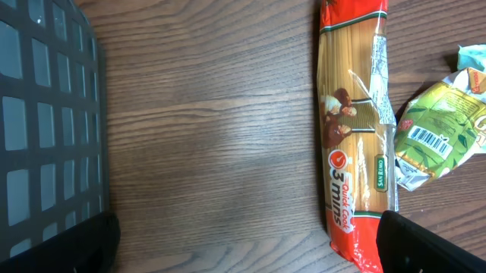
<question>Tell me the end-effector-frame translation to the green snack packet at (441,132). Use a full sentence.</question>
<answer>In the end effector's own frame, reaching the green snack packet at (441,132) takes a move of 7.6 inches to the right, 1.1 inches down and 5.7 inches forward.</answer>
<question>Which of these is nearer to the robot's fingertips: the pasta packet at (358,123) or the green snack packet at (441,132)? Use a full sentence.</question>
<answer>Of the pasta packet at (358,123) and the green snack packet at (441,132), the one closer to the gripper's fingertips is the pasta packet.</answer>
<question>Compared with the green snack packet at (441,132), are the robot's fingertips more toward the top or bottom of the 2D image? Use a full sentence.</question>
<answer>The robot's fingertips are nearer the bottom of the 2D image than the green snack packet at (441,132).</answer>
